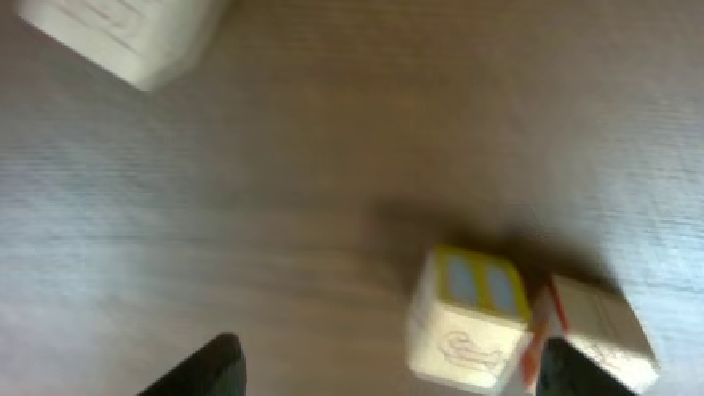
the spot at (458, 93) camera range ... 15.2 cm
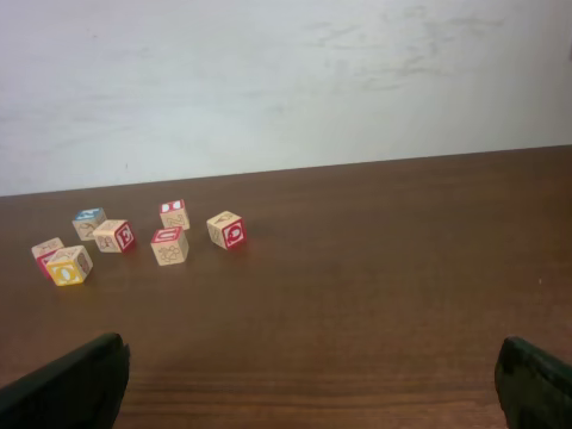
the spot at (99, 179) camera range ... 68.0 cm
